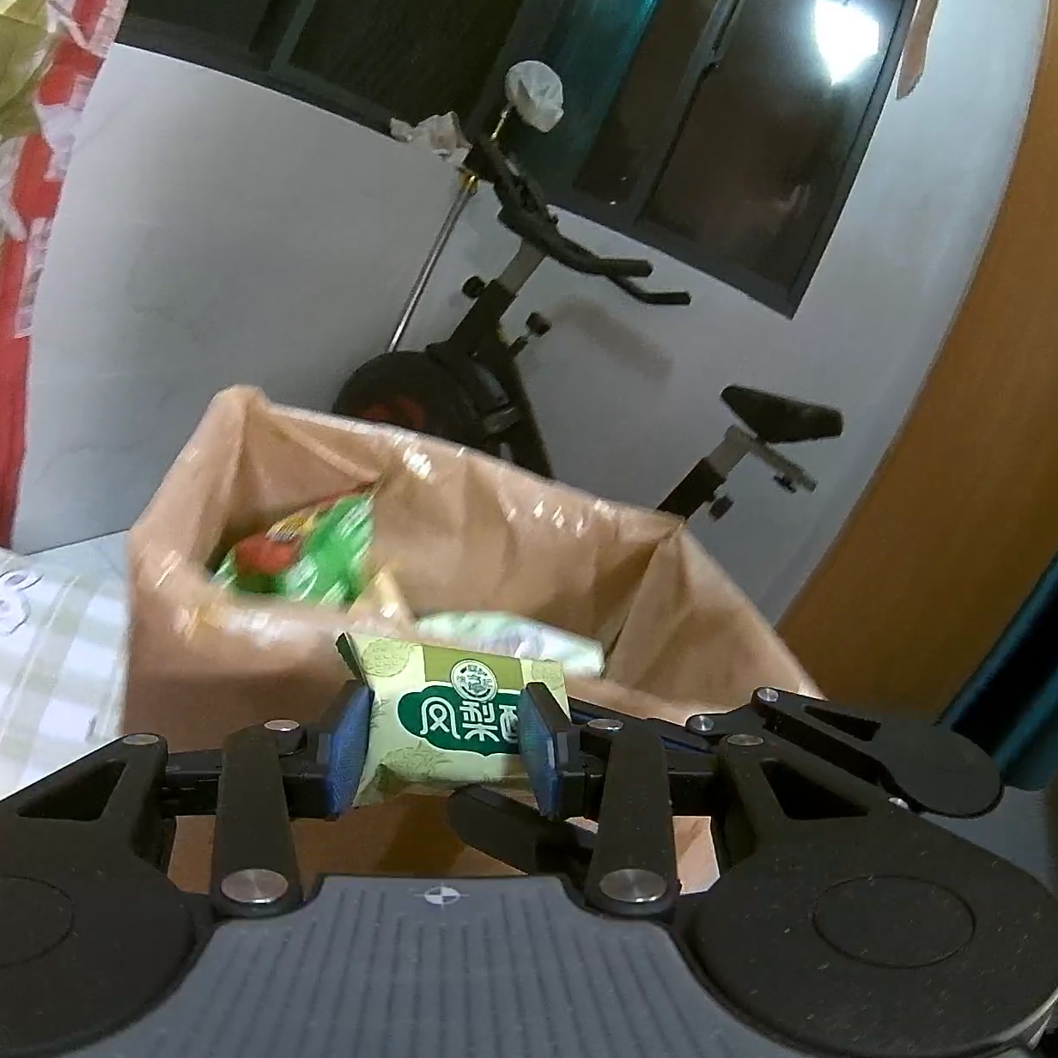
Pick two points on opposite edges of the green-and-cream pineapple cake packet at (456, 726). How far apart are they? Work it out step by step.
Real size ≈ 3.1 cm
Opposite edges: (451, 647), (461, 785)
Apparent size = √((461 - 451)² + (785 - 647)²) = 138 px
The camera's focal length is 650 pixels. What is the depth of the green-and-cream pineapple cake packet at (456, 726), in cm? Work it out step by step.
Distance from the camera = focal length × real size / apparent size = 650 × 3.1 / 138 = 14.6 cm
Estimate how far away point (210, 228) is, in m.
1.036
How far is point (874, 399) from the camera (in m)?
1.118
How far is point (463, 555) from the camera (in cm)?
38.3
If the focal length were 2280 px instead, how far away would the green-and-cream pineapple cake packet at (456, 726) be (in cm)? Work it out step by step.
Distance from the camera = focal length × real size / apparent size = 2280 × 3.1 / 138 = 51.2 cm
